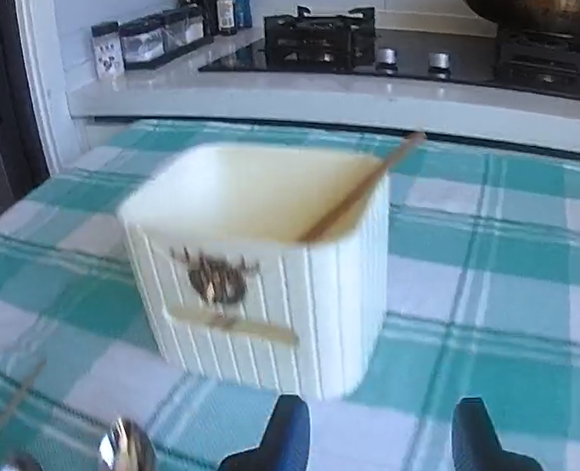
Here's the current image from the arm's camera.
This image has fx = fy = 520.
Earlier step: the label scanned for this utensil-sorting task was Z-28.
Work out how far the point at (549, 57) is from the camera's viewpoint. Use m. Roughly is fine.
0.78 meters.
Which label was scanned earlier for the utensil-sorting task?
Label Z-28.
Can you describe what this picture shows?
A cream ribbed container with a wooden-looking stick in it stands on a green-and-white checked cloth, with a kitchen counter and stove behind it and dark gripper fingers at the bottom edge.
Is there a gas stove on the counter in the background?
Yes, there is a gas stove on the counter in the background.
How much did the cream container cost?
The photo doesn't show its price, so I can't tell.
